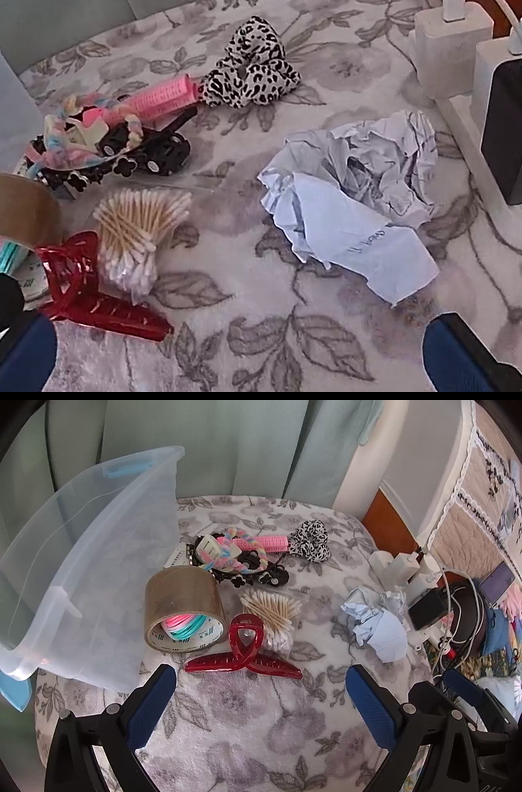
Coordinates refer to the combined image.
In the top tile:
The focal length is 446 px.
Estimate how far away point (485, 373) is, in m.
0.07
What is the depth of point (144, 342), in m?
0.25
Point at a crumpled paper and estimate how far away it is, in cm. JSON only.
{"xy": [354, 196], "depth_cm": 20.0}
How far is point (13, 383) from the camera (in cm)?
7.9
